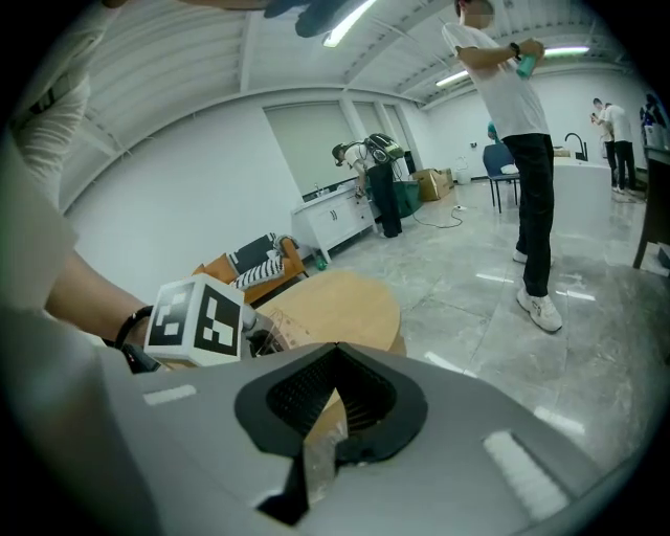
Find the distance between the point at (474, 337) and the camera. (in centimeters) Depth: 50.5 cm.
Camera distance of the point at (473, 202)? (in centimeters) About 178.8 cm from the camera.
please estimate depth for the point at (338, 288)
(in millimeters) Looks like 461 mm.
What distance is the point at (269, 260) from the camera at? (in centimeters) I'd estimate 161.2 cm.
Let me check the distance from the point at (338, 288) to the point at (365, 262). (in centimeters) Around 110.0 cm, point to point.
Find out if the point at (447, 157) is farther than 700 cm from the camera Nope.
